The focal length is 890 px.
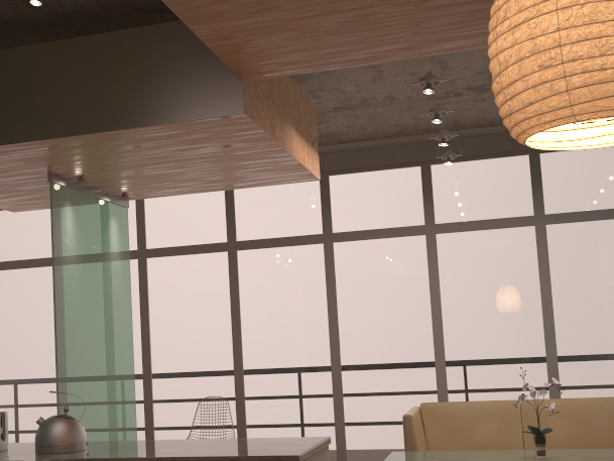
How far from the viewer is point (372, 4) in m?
3.87

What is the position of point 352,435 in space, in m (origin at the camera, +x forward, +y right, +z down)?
(8.86, 0.44, 2.04)

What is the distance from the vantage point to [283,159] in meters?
6.04

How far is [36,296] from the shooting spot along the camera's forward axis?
9.72 metres

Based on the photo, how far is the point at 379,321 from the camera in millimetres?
8934

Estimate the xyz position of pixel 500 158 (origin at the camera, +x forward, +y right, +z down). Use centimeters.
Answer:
(888, 186, -69)

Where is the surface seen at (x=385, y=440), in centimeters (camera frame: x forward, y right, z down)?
(878, 76, 206)

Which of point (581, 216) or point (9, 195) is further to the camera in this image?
point (581, 216)

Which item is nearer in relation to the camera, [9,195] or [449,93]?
[9,195]

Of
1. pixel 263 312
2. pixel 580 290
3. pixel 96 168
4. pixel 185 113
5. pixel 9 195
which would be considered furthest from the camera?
pixel 263 312

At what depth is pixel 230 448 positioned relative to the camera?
4.18 m

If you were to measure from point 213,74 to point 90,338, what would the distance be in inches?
94.1

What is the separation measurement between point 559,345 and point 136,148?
193 inches

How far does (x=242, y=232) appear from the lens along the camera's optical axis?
367 inches

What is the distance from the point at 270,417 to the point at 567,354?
115 inches

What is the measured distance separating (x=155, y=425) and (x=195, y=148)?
15.2 ft

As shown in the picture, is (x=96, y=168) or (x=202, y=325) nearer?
(x=96, y=168)

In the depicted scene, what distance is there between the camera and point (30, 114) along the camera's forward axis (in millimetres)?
5062

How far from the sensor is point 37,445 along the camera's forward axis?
14.0 feet

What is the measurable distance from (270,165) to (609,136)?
14.0 feet

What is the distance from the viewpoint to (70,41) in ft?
16.6

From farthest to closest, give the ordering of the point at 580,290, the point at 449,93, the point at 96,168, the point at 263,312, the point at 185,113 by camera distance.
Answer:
the point at 263,312, the point at 580,290, the point at 449,93, the point at 96,168, the point at 185,113

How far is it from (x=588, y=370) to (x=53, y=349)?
5507mm
